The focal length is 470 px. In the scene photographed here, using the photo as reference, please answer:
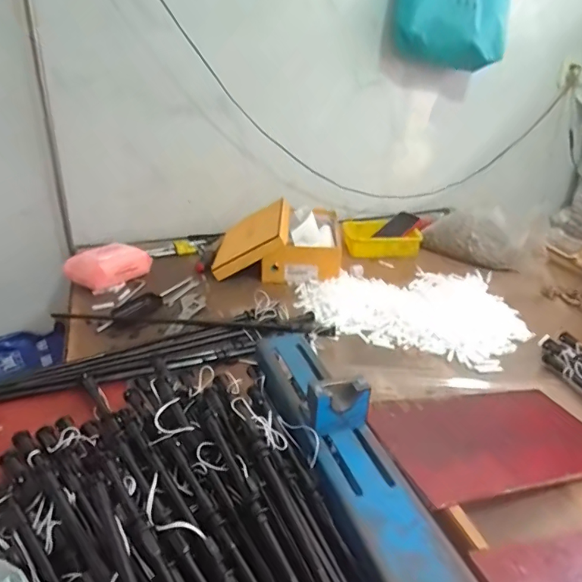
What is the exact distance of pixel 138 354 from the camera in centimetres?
81.8

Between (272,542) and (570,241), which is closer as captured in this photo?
(272,542)

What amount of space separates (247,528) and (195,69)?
4.156 ft

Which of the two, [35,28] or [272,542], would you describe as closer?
[272,542]

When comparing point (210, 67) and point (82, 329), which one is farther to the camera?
point (210, 67)

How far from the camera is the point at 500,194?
1806mm

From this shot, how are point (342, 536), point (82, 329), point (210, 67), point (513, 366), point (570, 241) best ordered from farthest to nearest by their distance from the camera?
point (570, 241) → point (210, 67) → point (82, 329) → point (513, 366) → point (342, 536)

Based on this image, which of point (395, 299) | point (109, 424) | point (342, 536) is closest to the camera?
point (342, 536)

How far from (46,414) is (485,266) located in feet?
3.613

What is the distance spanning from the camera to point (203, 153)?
1.602m

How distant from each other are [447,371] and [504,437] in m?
0.211

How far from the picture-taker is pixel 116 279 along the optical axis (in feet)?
3.630

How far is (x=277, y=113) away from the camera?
5.105ft

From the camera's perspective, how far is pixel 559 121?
5.651 ft

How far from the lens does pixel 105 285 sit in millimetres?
1088

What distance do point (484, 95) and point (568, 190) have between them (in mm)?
553

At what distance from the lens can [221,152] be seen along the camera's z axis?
161.2 centimetres

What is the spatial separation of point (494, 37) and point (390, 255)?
29.25 inches

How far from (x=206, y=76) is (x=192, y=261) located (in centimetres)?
56.6

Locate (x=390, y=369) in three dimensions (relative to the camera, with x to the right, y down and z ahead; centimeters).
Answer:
(17.9, 14.1, 84.4)

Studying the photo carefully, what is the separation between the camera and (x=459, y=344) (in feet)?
2.975

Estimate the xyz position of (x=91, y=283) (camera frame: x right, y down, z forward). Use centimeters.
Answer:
(-46.3, -1.7, 108.7)

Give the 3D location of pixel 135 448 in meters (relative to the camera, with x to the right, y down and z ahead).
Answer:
(-0.181, 0.183, 0.543)
